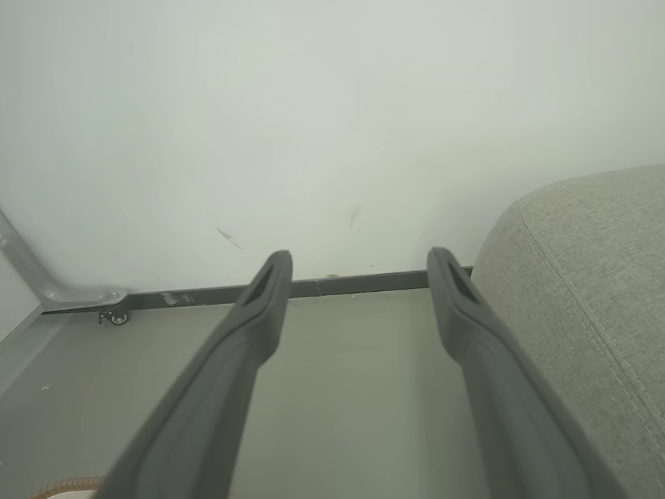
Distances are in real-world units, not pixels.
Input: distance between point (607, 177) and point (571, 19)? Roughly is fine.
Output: 28 centimetres
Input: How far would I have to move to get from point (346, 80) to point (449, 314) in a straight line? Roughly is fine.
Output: 50 centimetres
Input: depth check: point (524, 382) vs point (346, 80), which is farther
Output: point (346, 80)
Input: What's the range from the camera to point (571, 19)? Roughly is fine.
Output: 43 centimetres
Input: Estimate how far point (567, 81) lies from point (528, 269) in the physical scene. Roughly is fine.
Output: 37 centimetres
